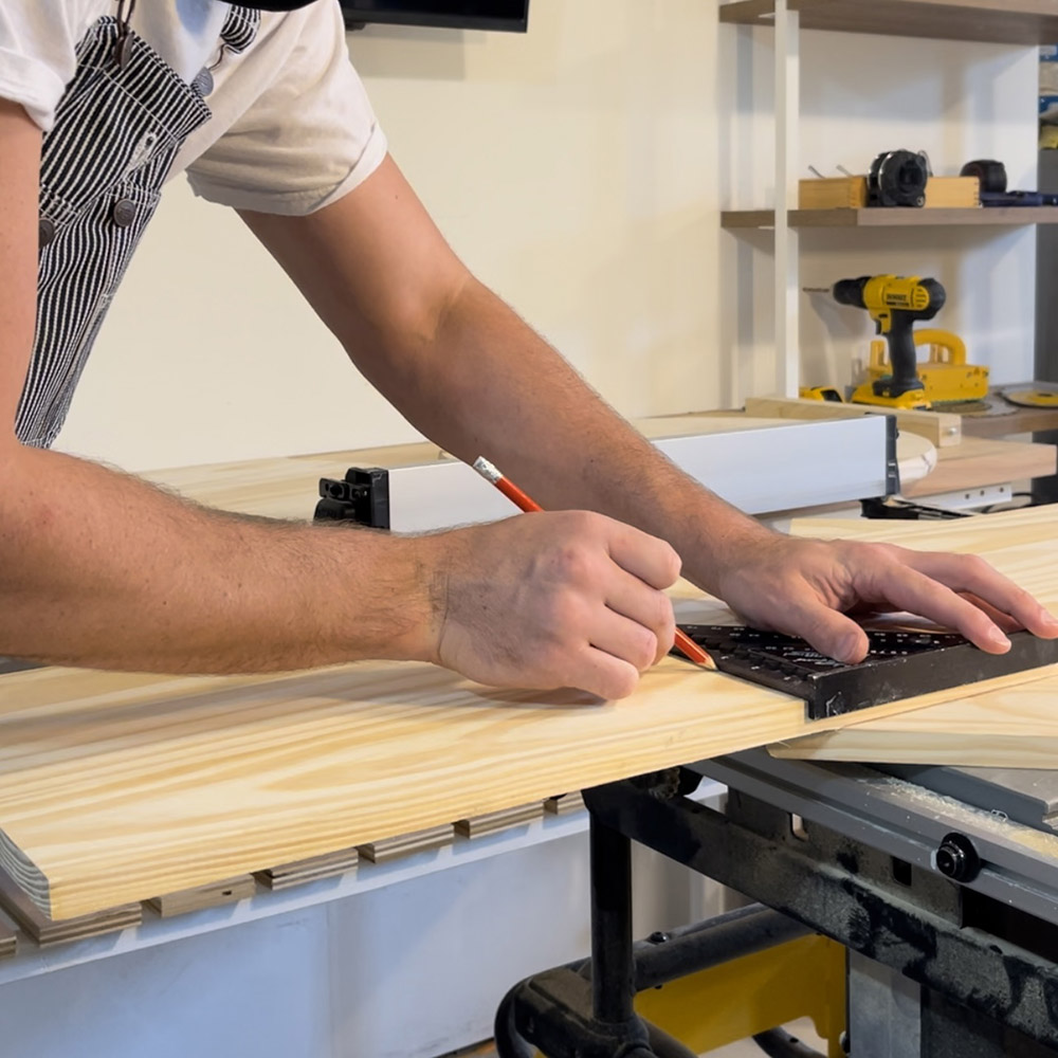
Measured along its longest side, the wood plank at <835, 409> is about 0.8ft.
The camera sees the wood plank at <835, 409> at a depth of 7.9ft.
The tool on shelf at <895, 329> is roughly 0.6ft across.
